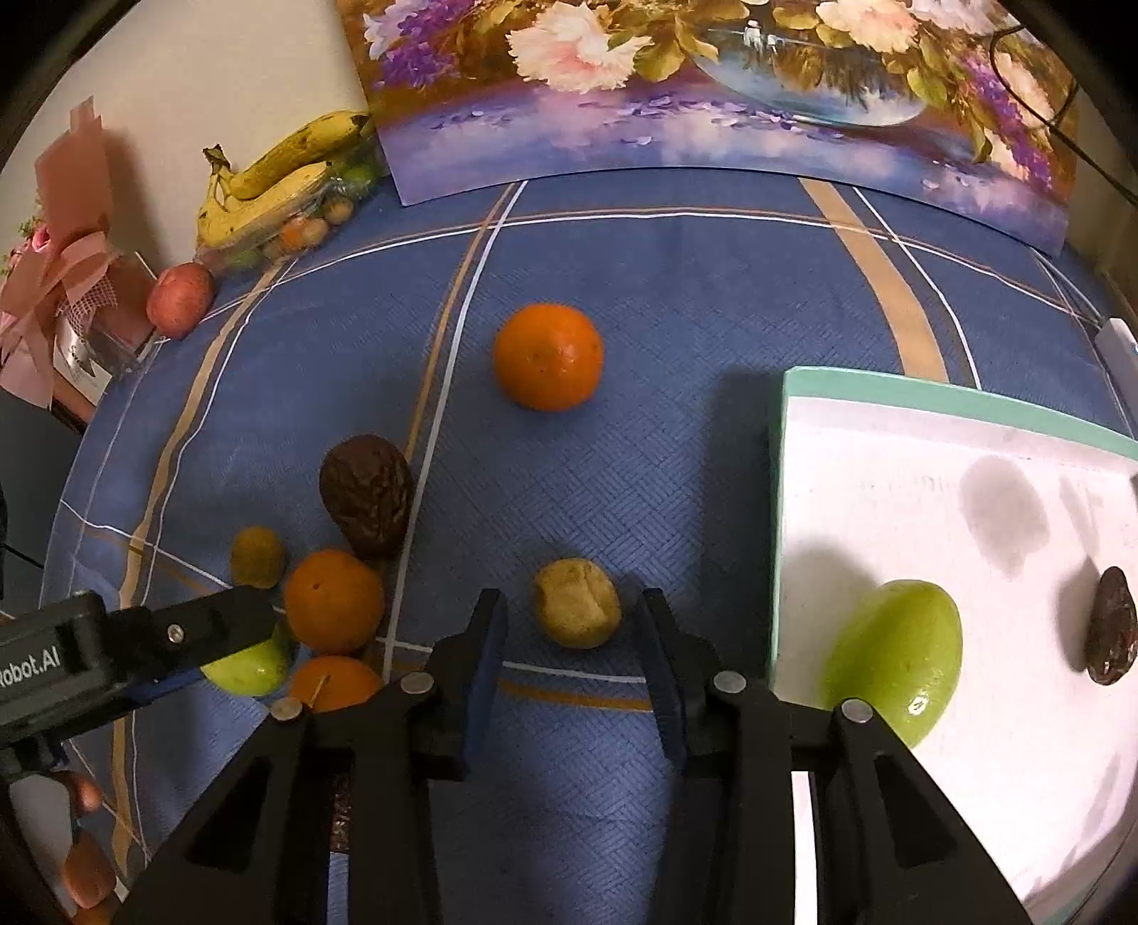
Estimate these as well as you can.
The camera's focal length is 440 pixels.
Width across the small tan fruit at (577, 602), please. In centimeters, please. I'd put it at 2.2cm.
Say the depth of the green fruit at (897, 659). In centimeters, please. Roughly 7.3cm.
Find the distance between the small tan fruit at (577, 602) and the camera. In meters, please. Close to 0.110m.
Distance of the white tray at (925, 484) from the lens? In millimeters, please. It's 117mm away.
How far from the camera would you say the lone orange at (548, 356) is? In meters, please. Its depth is about 0.137m.
